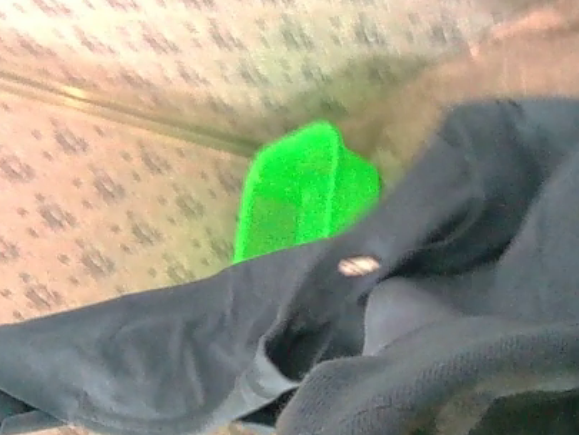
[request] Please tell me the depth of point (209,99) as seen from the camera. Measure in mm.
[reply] That's 848 mm.
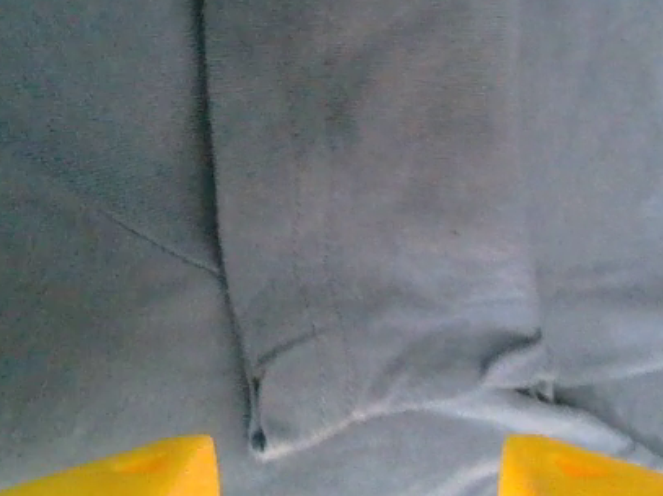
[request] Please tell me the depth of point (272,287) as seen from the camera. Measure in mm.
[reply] That's 144 mm.
